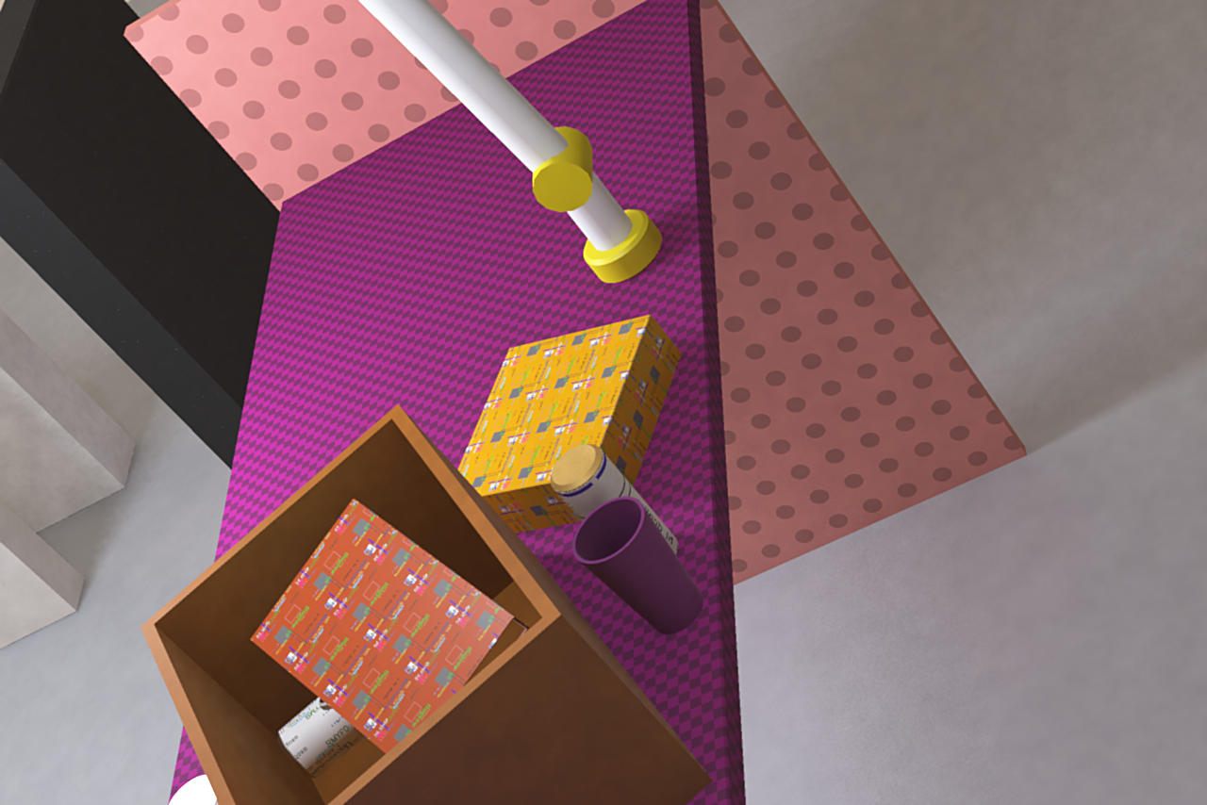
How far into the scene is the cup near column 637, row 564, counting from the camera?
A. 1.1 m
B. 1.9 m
B
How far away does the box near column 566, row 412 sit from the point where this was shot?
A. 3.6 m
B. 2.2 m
B
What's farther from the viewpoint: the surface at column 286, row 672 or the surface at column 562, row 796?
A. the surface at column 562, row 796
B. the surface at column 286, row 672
B
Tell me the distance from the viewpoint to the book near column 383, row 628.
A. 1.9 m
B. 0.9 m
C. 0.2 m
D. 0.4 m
A
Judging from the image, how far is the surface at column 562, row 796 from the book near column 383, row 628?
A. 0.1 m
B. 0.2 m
B
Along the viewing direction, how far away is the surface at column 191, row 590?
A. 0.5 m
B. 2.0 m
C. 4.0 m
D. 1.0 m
B
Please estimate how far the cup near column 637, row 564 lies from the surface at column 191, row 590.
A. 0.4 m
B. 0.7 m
A
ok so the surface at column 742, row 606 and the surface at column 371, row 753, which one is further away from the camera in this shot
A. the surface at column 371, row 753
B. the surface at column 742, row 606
B
